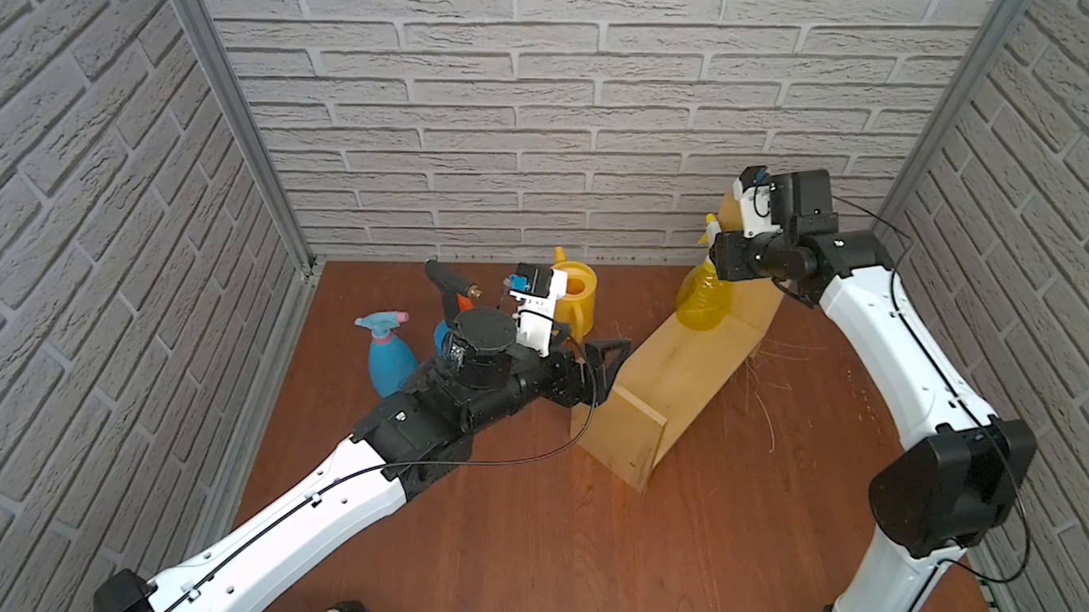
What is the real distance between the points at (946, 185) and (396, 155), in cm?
97.6
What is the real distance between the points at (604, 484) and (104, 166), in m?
0.801
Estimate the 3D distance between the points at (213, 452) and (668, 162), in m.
0.932
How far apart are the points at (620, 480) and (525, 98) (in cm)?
65.3
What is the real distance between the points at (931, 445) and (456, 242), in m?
0.957
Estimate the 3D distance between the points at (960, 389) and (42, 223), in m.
0.912
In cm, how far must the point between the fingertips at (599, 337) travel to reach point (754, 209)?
26.2
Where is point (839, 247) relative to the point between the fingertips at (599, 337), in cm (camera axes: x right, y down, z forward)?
23.9, -9.5, -8.4
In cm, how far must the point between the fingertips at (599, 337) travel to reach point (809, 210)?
27.3
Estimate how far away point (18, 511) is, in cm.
59.8
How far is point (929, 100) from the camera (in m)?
0.982
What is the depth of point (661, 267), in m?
1.237
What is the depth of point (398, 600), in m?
0.817
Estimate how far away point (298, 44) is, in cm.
91.6
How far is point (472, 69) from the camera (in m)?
0.944
